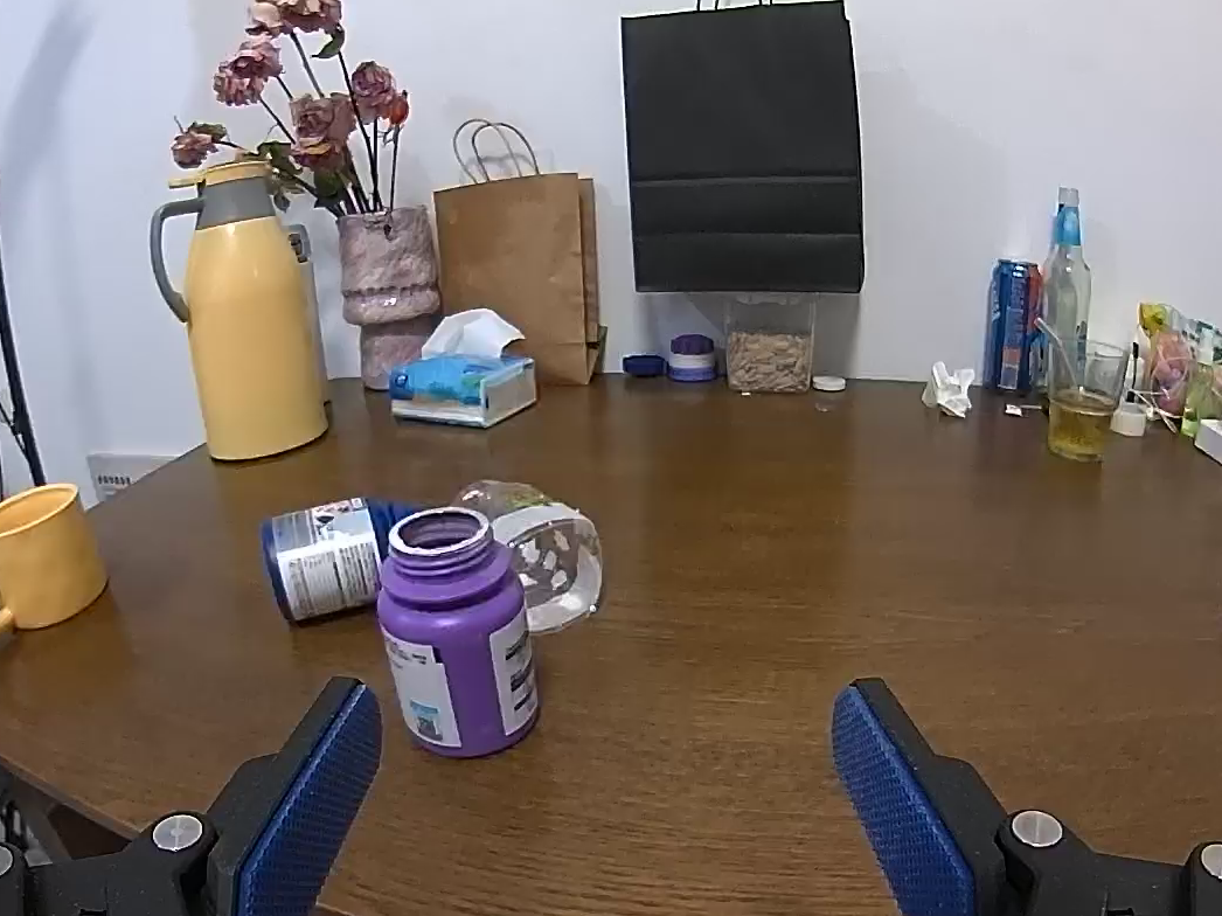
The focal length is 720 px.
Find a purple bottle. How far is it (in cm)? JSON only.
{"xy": [452, 612], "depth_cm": 27.0}
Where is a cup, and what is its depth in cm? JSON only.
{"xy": [36, 543], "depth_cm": 37.0}
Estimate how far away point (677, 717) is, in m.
0.314
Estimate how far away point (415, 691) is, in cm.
28.0
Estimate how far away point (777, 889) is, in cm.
22.0
